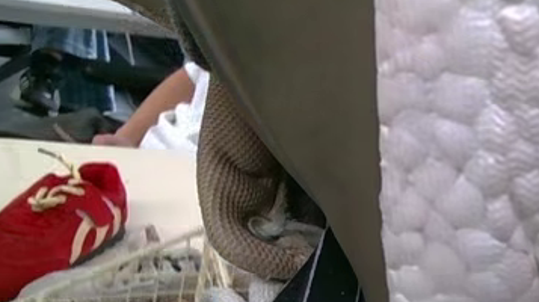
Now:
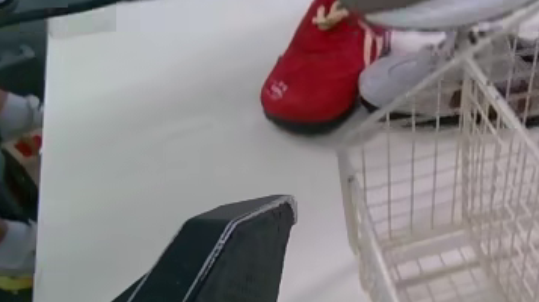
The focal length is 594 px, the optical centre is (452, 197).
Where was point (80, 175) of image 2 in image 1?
out of view
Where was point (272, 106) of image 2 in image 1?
out of view
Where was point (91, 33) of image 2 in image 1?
out of view
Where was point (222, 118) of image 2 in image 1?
out of view
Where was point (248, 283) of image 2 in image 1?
on the gripper
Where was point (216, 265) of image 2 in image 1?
on the gripper
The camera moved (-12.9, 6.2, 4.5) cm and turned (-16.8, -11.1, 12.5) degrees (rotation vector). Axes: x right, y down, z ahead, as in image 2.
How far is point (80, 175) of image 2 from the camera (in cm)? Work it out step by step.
In image 1: out of view, so can't triangulate
Estimated depth ≈ 42.4 cm
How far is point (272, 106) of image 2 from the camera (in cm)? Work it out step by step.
In image 1: out of view, so can't triangulate
Estimated depth ≈ 43.5 cm
